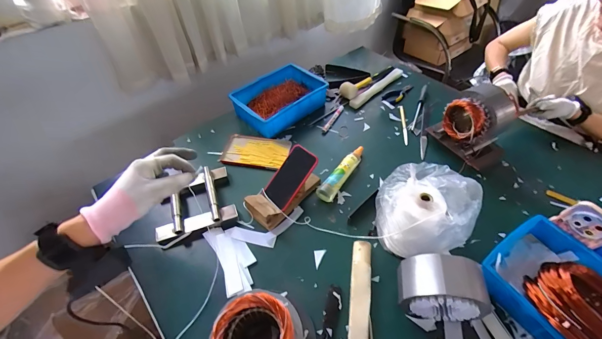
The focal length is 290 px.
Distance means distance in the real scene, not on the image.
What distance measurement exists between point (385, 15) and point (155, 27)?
1.335 meters

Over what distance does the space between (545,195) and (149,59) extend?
128.0 centimetres

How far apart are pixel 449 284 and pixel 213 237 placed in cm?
50.6

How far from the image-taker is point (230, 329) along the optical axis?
47.7cm

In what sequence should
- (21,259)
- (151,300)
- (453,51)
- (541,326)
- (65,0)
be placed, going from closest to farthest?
(21,259)
(541,326)
(151,300)
(65,0)
(453,51)

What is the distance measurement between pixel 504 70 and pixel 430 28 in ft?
2.192

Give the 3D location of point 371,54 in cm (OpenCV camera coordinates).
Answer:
(30.1, -48.9, 123.7)

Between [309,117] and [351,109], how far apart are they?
0.156 meters

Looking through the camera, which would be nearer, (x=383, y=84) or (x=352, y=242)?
(x=352, y=242)

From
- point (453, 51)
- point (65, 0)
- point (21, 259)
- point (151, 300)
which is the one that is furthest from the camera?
point (453, 51)

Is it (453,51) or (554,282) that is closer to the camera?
(554,282)

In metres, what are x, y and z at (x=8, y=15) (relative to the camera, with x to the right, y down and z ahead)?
(-0.774, -0.407, 0.769)

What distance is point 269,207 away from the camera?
71.0 centimetres

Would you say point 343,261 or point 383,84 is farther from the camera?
point 383,84

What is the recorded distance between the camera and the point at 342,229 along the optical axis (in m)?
0.711

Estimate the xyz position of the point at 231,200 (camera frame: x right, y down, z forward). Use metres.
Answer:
(-0.191, 0.085, 0.796)

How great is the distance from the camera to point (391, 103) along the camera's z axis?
102.2cm

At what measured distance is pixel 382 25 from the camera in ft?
5.683

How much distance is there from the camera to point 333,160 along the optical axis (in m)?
0.870

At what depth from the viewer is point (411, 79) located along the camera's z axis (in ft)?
3.608

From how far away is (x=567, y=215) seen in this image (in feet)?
1.895

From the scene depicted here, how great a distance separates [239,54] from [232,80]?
11.3cm

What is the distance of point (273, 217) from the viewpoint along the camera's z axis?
69.7cm
